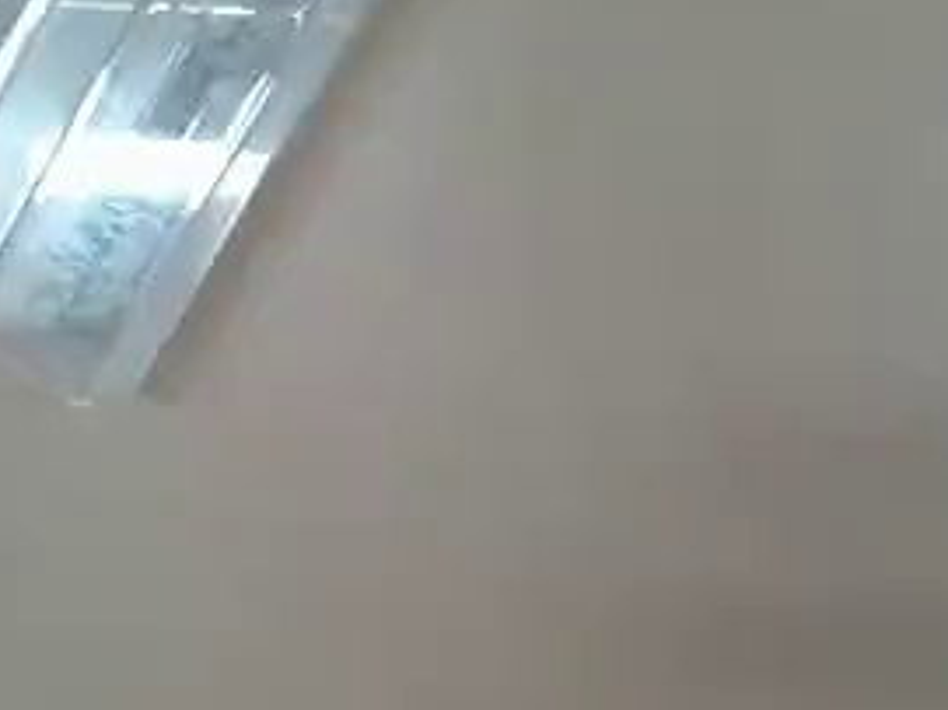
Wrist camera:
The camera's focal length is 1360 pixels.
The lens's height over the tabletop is 0.639 m.
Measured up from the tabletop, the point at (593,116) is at 0.000 m.
